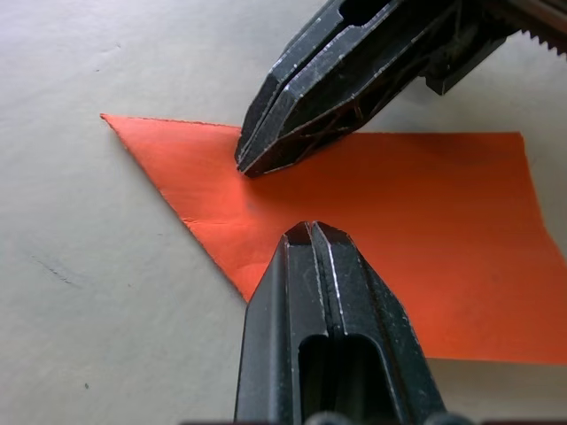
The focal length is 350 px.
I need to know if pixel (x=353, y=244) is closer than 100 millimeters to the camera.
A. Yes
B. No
A

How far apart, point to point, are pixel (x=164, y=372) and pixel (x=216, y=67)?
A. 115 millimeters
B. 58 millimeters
A

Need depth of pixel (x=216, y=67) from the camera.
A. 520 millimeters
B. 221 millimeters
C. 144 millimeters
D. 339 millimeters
C

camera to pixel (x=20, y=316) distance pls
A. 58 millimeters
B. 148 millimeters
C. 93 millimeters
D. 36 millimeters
C

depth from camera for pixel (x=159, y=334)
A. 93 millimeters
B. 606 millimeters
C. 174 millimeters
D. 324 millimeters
A

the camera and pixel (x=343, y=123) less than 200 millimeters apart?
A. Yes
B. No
A

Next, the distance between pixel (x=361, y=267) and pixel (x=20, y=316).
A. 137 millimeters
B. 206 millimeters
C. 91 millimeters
C

